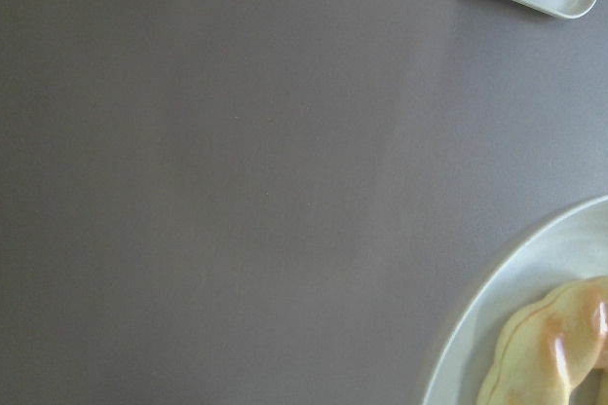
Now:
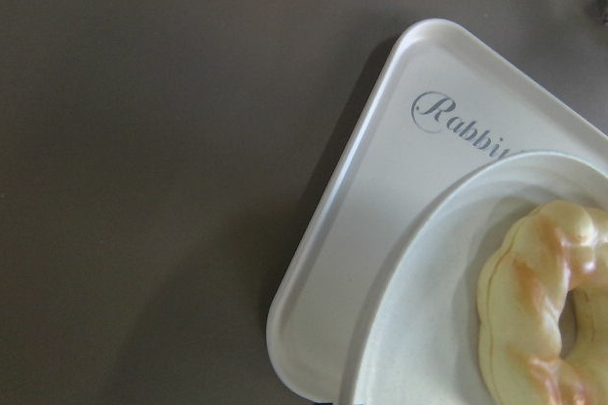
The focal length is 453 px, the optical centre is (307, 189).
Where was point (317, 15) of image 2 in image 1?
out of view
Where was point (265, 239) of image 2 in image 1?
out of view
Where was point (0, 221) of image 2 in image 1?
out of view
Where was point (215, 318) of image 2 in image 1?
out of view
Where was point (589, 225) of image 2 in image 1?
out of view
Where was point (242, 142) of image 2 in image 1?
out of view
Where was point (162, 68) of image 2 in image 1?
out of view
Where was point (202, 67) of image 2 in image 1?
out of view
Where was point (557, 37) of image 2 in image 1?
out of view
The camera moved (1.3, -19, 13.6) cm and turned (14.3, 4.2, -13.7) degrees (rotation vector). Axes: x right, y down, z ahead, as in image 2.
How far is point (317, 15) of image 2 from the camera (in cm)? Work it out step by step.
In image 1: out of view, so can't triangulate
Estimated depth: about 26.8 cm
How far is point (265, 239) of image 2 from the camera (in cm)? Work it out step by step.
In image 1: out of view, so can't triangulate
Estimated depth: about 24.5 cm
